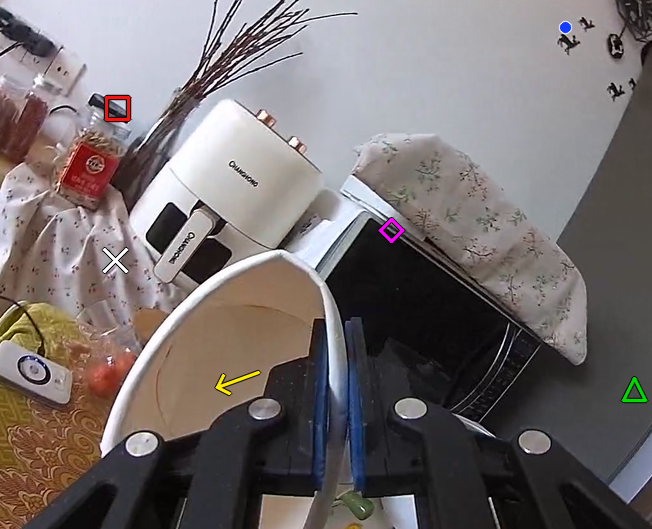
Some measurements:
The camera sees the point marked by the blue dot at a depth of 837 mm.
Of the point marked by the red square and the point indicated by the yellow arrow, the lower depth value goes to the point indicated by the yellow arrow.
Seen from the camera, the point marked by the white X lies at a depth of 531 mm.
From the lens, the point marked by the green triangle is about 590 mm away.
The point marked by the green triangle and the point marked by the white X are 972 mm apart.
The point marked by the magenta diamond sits 551 mm from the camera.
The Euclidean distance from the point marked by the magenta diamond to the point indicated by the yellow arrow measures 443 mm.
